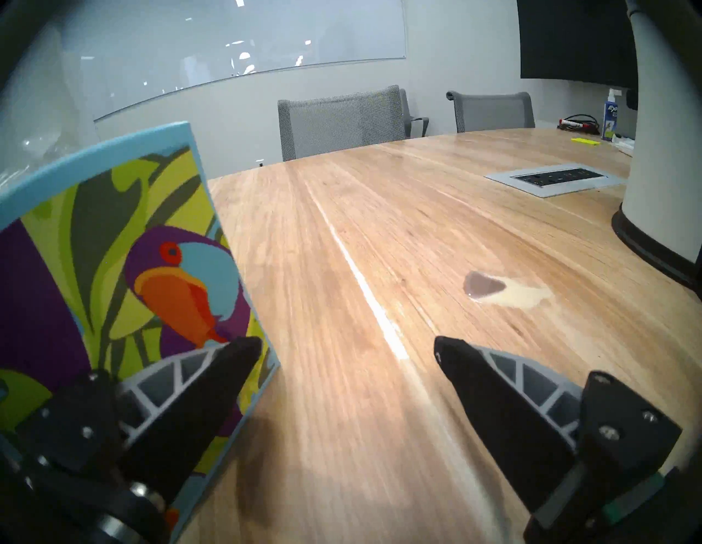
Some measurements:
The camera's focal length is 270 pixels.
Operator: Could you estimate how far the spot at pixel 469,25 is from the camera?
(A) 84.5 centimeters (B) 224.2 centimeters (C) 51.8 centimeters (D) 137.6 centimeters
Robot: D
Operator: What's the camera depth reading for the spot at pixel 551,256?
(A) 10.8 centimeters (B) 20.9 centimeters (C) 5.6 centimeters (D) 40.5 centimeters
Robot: B
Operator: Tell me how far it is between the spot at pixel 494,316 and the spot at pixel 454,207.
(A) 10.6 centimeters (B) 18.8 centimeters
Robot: B
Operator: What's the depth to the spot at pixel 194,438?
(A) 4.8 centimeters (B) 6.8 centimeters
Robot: B
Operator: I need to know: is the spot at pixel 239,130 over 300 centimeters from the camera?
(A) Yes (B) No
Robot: B
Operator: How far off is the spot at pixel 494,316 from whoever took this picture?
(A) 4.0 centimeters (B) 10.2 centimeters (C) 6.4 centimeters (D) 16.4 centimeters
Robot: D
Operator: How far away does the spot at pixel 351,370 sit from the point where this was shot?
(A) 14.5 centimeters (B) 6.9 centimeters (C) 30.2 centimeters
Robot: A
